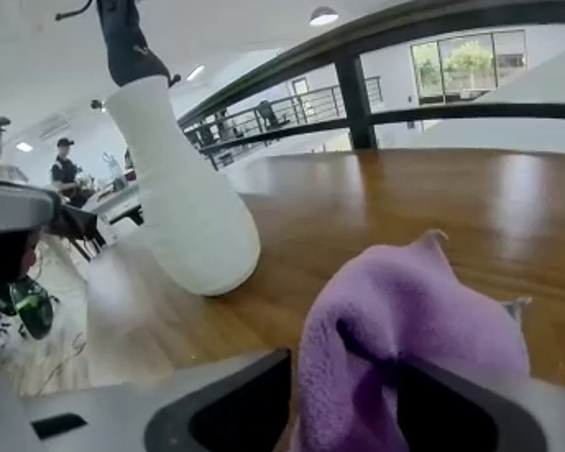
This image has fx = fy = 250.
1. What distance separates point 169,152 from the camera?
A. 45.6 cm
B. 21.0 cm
B. 21.0 cm
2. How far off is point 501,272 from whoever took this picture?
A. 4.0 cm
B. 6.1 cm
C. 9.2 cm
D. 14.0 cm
D. 14.0 cm
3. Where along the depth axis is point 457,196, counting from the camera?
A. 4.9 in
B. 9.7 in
B. 9.7 in
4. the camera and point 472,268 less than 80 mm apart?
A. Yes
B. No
B. No
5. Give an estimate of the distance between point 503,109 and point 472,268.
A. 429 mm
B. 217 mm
A. 429 mm
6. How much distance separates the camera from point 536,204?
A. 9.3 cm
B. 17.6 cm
B. 17.6 cm
